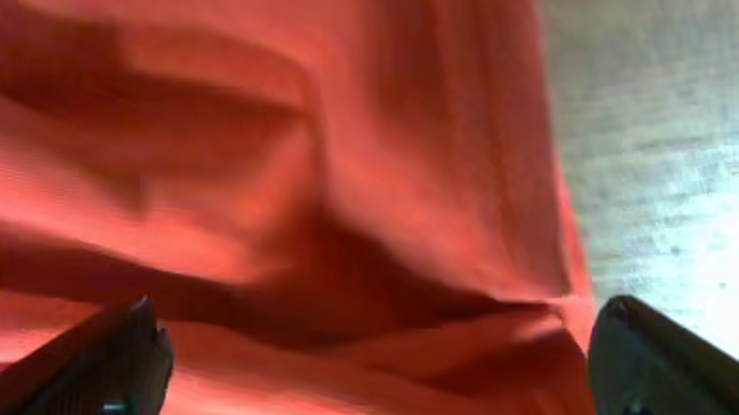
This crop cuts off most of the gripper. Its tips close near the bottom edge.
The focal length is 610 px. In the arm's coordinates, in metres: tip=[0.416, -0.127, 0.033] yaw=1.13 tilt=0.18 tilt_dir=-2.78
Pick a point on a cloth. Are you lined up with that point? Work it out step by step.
Cloth: at (198, 108)
Where the gripper would land: (400, 288)
Offset right in the image ~ -0.042 m
Offset up in the image ~ 0.039 m
Image right, in the arm's axes = (cos(yaw), sin(yaw)) = (cos(1.13), sin(1.13)) = (0.427, 0.904)
Image up, in the arm's axes = (-sin(yaw), cos(yaw)) = (-0.904, 0.427)
Move = offset right * image right + offset up * image up = -0.042 * (0.427, 0.904) + 0.039 * (-0.904, 0.427) = (-0.053, -0.021) m
Goal = tip + move = (0.416, -0.127) + (-0.053, -0.021) = (0.363, -0.148) m
Length of the move = sqrt((-0.053)**2 + (-0.021)**2) = 0.057 m
Lined up (within 0.02 m)? 0.057 >= 0.02, so no
